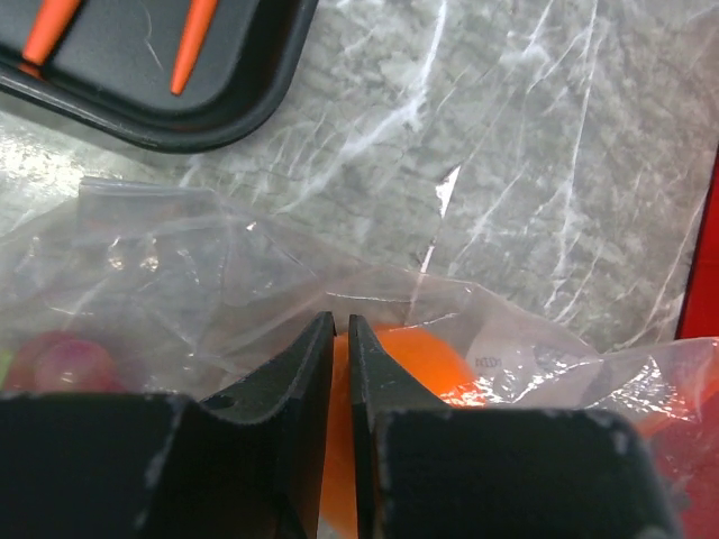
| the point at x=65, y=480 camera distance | 30 millimeters. |
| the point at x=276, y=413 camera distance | 66 millimeters. |
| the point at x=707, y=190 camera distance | 322 millimeters. |
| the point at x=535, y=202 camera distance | 236 millimeters. |
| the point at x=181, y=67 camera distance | 145 millimeters. |
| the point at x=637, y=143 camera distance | 275 millimeters. |
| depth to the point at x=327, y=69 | 173 millimeters. |
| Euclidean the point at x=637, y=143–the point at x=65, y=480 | 329 millimeters. |
